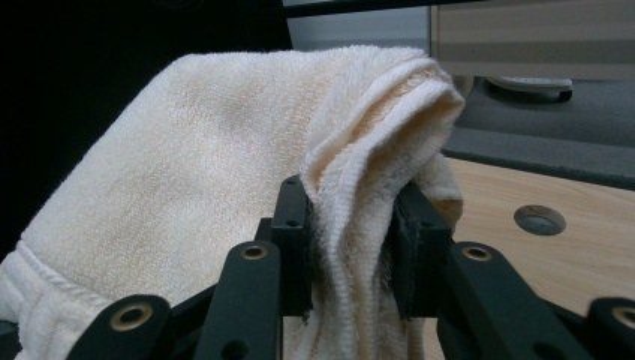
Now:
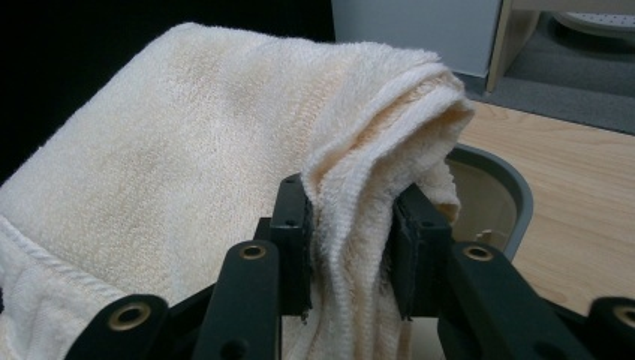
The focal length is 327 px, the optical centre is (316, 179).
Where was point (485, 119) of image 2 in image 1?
hidden
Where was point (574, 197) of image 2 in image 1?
hidden
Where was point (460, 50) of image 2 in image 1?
hidden
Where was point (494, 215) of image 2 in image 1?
hidden
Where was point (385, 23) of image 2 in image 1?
hidden
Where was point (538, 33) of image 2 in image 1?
[475, 90]
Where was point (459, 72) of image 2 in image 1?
hidden
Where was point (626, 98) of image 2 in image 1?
[541, 138]
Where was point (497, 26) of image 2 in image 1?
hidden
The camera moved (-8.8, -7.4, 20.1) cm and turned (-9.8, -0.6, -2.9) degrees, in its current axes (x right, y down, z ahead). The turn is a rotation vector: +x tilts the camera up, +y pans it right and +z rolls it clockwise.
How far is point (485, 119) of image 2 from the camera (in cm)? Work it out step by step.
Same point in image 1: hidden, so can't triangulate
Depth ≈ 33.8 cm
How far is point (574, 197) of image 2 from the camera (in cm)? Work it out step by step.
Same point in image 1: hidden, so can't triangulate
Depth ≈ 25.6 cm
